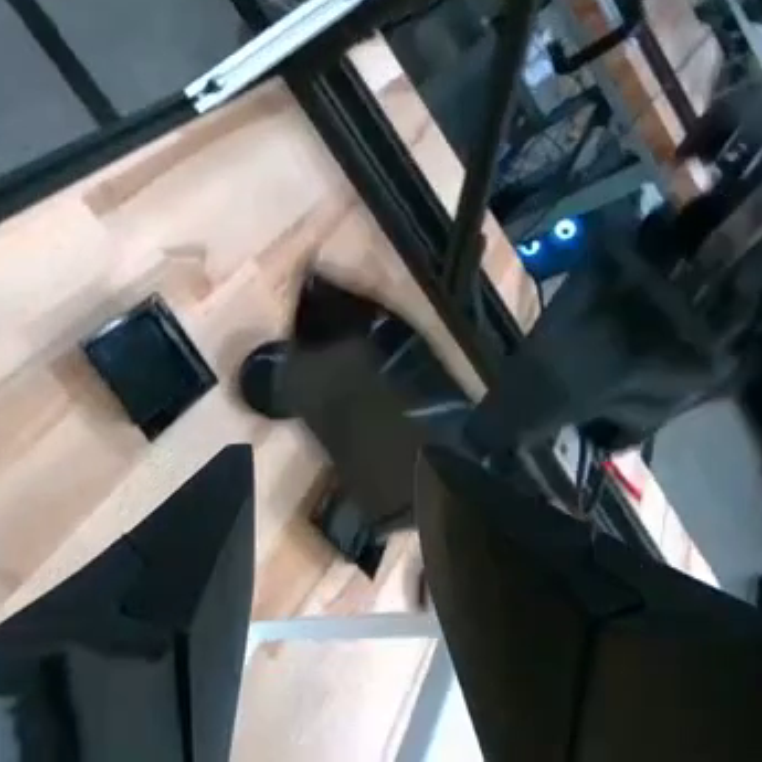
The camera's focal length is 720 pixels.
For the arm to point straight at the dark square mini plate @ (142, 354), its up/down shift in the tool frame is 77 mm down.
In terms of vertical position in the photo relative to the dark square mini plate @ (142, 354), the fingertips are further down.
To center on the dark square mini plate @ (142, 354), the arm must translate left.
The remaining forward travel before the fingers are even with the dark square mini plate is 264 mm.
